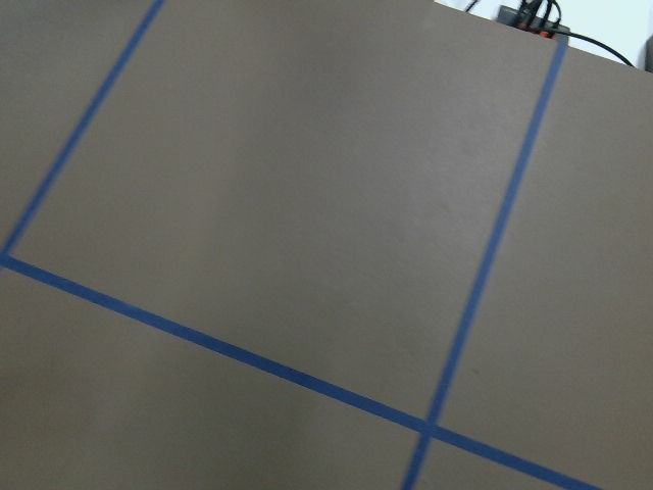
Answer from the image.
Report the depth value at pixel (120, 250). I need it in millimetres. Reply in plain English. Along the camera's viewing axis, pixel (120, 250) is 384 millimetres out.
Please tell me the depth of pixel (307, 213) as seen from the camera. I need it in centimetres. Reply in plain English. From where the picture was taken, pixel (307, 213) is about 39.9 centimetres away.
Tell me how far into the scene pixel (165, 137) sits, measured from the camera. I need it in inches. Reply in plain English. Pixel (165, 137) lies at roughly 16.1 inches from the camera.
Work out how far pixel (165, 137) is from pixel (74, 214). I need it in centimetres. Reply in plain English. distance from pixel (165, 137) to pixel (74, 214) is roughly 9.9 centimetres
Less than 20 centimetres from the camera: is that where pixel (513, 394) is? No
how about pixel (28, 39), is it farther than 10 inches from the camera Yes
